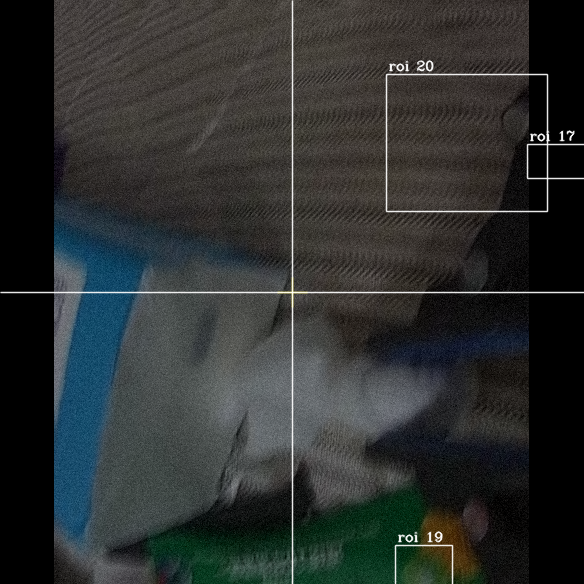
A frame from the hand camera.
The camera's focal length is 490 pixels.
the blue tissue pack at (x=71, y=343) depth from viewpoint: 12.2 centimeters
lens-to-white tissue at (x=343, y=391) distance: 11.3 centimeters
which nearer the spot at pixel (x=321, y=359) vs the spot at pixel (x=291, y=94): The spot at pixel (x=321, y=359)
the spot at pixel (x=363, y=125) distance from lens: 14.7 centimeters
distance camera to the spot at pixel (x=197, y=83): 19.4 centimeters
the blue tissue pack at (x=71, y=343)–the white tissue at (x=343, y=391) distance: 7.2 centimeters
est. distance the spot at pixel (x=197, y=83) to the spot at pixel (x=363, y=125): 8.5 centimeters
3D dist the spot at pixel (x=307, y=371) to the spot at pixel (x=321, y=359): 0.5 centimeters
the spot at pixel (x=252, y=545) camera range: 14.0 centimeters
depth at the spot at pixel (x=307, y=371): 12.7 centimeters
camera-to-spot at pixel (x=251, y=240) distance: 16.7 centimeters
